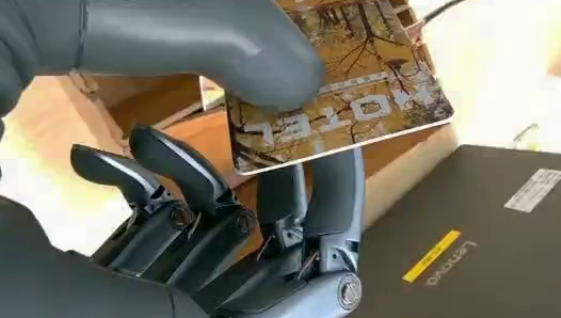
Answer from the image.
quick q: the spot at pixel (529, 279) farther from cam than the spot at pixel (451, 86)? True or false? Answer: false
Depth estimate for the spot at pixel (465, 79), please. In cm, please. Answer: 54.4 cm
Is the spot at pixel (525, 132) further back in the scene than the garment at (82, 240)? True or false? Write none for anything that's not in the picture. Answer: none
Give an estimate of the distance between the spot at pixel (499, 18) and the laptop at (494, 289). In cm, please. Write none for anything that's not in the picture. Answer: 34.7 cm
